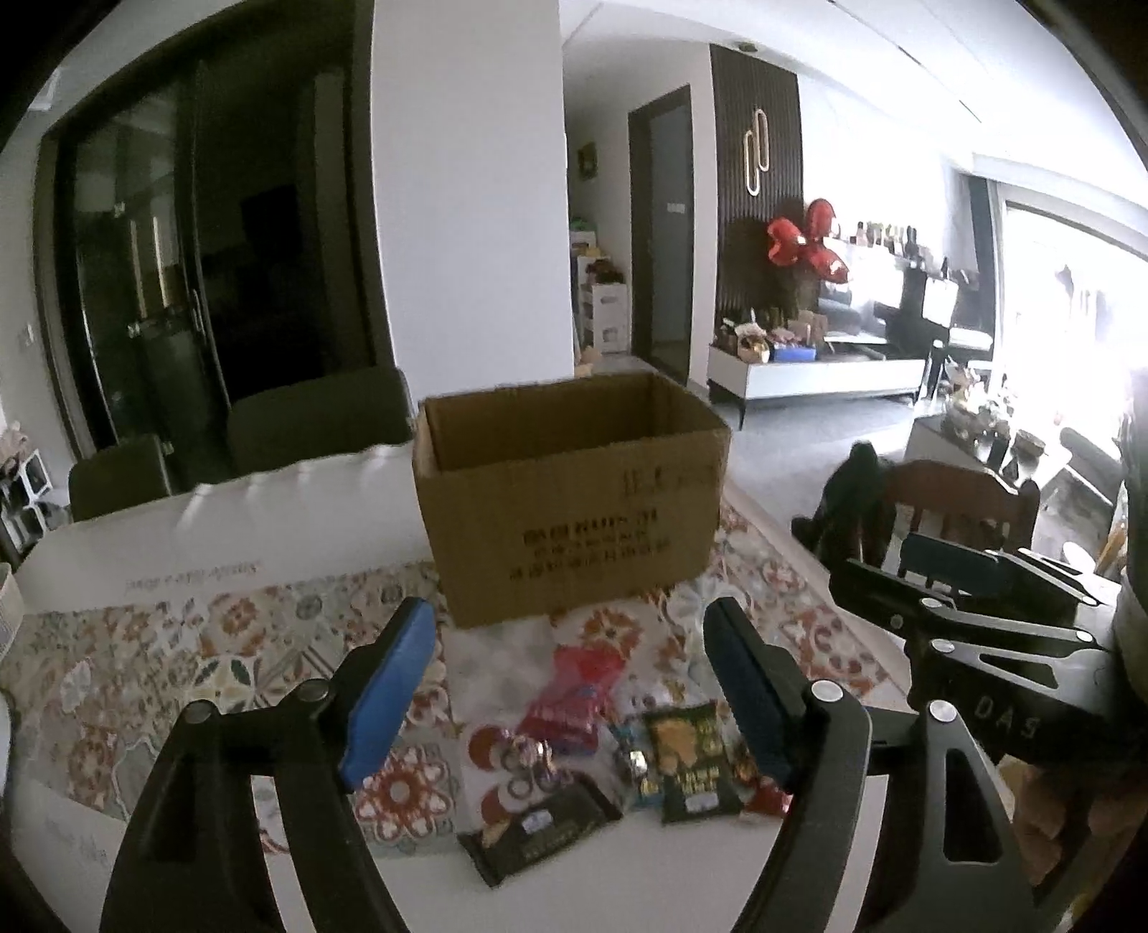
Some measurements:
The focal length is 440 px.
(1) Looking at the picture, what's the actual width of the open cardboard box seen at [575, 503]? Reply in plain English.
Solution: roughly 225 mm
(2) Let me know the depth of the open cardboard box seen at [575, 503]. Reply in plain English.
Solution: It's roughly 306 mm from the lens.
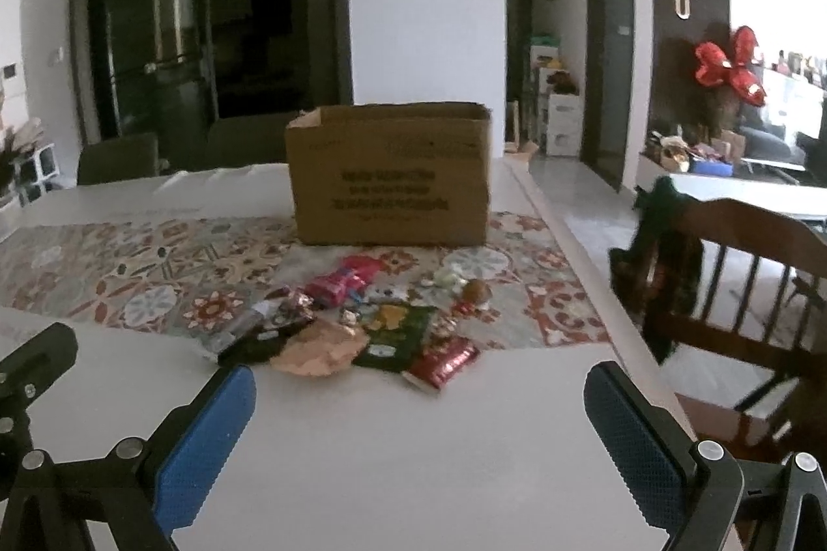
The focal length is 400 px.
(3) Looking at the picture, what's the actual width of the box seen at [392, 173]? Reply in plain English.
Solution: roughly 227 mm
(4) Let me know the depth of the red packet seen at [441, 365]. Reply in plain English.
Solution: It's roughly 281 mm from the lens.
